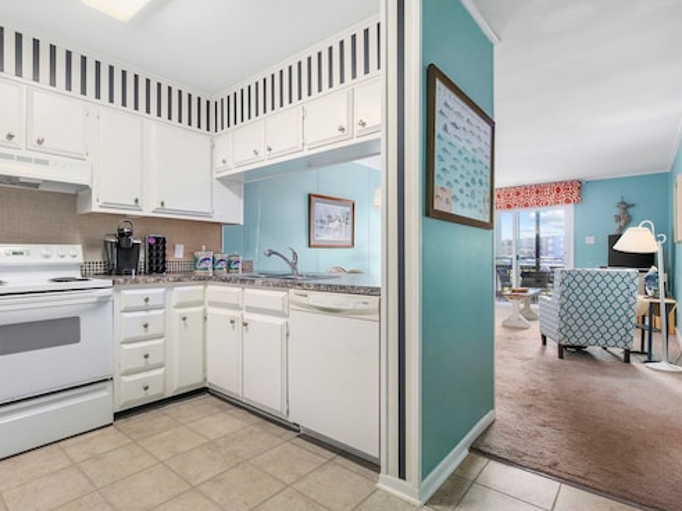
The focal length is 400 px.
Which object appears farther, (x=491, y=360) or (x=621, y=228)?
(x=621, y=228)

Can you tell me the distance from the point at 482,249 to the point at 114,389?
93.9 inches

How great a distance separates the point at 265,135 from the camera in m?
2.93

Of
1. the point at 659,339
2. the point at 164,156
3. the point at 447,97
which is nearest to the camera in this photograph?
the point at 447,97

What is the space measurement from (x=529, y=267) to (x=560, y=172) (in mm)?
2128

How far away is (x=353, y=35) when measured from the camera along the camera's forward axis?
96.7 inches

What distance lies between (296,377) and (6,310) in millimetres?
1548

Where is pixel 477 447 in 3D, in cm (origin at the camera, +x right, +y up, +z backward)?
(72, -103, -222)

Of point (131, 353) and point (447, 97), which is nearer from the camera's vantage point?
point (447, 97)

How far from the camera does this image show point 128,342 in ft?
7.95

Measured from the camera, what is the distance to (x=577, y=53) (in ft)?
9.50

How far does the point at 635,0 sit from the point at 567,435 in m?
2.41

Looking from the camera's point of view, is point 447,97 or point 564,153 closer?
point 447,97

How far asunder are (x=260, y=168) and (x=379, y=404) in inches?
77.8

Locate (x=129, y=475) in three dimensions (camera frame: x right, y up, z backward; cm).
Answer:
(-100, -104, -179)

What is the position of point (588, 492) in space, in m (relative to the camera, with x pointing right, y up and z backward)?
(1.07, -1.03, -1.86)

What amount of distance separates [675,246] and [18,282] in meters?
7.29

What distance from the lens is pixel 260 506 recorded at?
1638 mm

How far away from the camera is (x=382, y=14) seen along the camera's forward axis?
1769mm

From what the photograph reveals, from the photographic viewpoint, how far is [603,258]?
721cm

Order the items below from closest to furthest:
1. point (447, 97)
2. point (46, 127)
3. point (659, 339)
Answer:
point (447, 97)
point (46, 127)
point (659, 339)

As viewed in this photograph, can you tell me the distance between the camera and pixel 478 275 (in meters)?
2.36

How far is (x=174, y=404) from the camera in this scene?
104 inches
